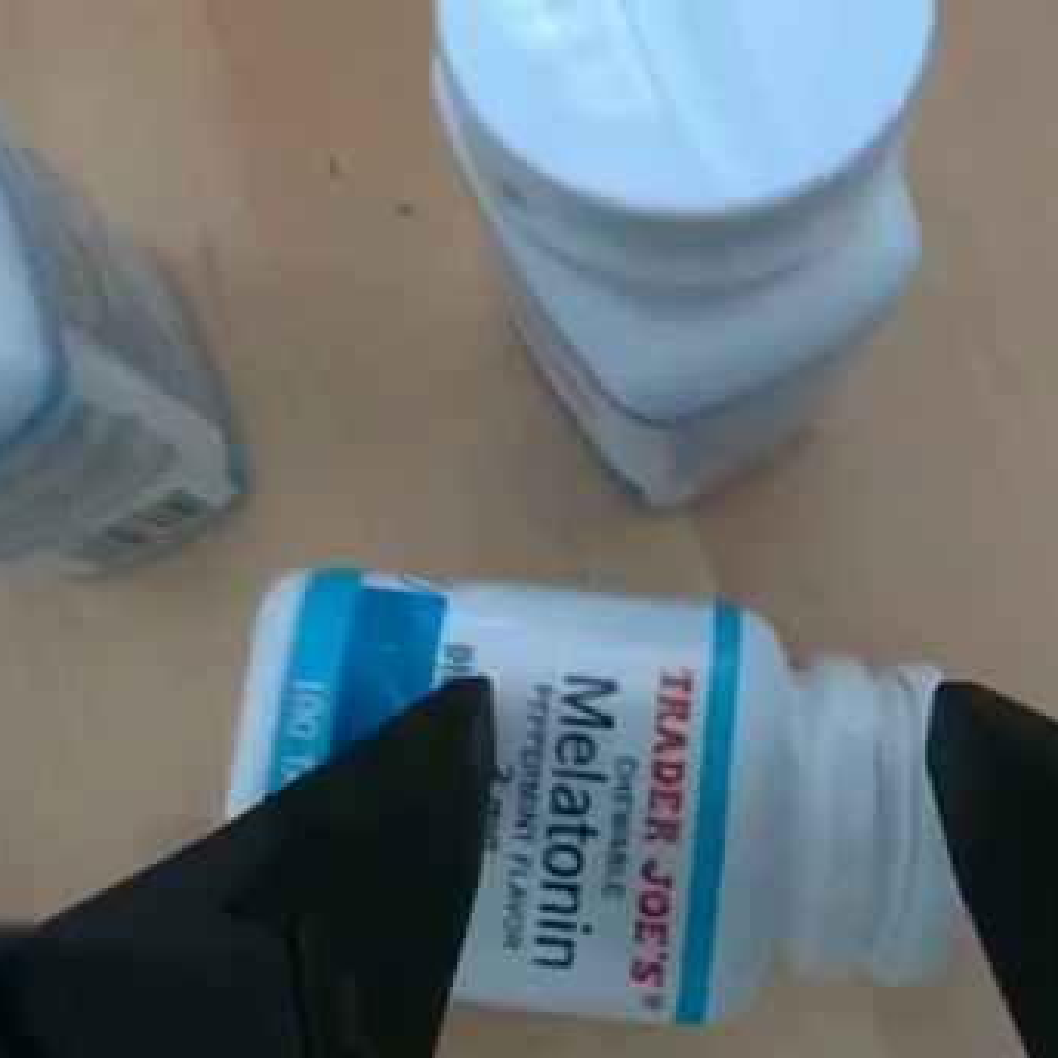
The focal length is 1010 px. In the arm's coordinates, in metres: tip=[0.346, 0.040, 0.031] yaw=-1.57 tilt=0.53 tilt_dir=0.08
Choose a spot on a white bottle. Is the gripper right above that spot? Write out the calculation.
White bottle: at (562, 818)
Where the gripper would land: (721, 726)
Gap right in the picture ~ -0.017 m
Gap up in the picture ~ -0.010 m
Picture right, in the arm's axes = (cos(yaw), sin(yaw)) = (cos(-1.57), sin(-1.57)) = (0.001, -1.000)
Picture up, in the arm's axes = (-sin(yaw), cos(yaw)) = (1.000, 0.001)
Move = gap right * picture right + gap up * picture up = -0.017 * (0.001, -1.000) + (-0.010) * (1.000, 0.001) = (-0.010, 0.017) m
Target = tip + move = (0.346, 0.040) + (-0.010, 0.017) = (0.336, 0.057) m
Distance to move = sqrt((-0.010)**2 + 0.017**2) = 0.01972 m
Lined up (within 0.02 m)? 0.01972 < 0.02, so yes
